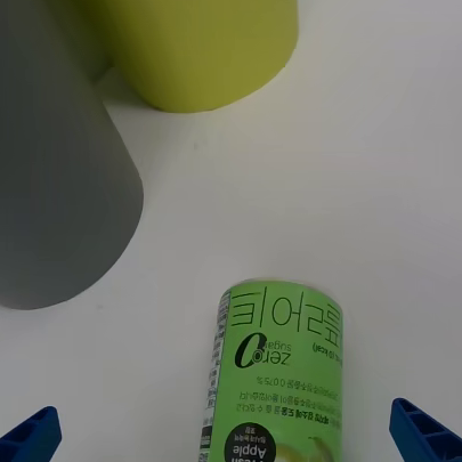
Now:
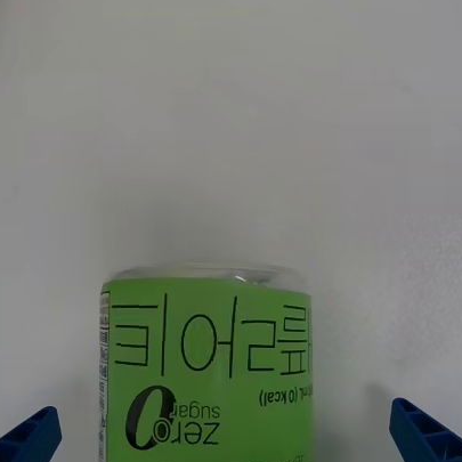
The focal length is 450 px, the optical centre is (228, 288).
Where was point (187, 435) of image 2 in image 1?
[272, 358]
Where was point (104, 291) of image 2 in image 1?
[225, 294]
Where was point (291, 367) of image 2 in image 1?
[331, 339]
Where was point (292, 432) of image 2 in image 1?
[330, 375]
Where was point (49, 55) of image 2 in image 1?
[186, 196]
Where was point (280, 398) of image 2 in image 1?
[324, 352]
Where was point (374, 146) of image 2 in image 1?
[381, 249]
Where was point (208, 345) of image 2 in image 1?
[286, 312]
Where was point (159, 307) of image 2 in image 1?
[261, 293]
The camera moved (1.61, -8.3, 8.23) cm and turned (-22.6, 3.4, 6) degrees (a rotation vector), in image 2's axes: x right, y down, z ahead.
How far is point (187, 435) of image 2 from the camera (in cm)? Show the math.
Match in image 1: (272, 358)
Lens distortion: small
Without the rotation = (272, 358) rotated by (22.6, -3.4, -6) degrees = (243, 174)
Shift in y = 174 - 435 = -261 px
Pixels from centre = 174 - 288 = -114 px
Depth = (focal length * move down - pixels from centre * move ahead) / shift = (450 * (-8.3) - (-114) * 8.23) / (-261) = (-3735 - (-938.22)) / (-261) = -2796.78 / (-261) = 10.7 cm
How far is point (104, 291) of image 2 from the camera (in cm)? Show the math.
Match in image 1: (225, 294)
Lens distortion: small
Without the rotation = (225, 294) rotated by (22.6, -3.4, -6) degrees = (187, 110)
Shift in y = 110 - 291 = -181 px
Pixels from centre = 110 - 288 = -178 px
Depth = (focal length * move down - pixels from centre * move ahead) / shift = (450 * (-8.3) - (-178) * 8.23) / (-181) = (-3735 - (-1464.94)) / (-181) = -2270.06 / (-181) = 12.5 cm
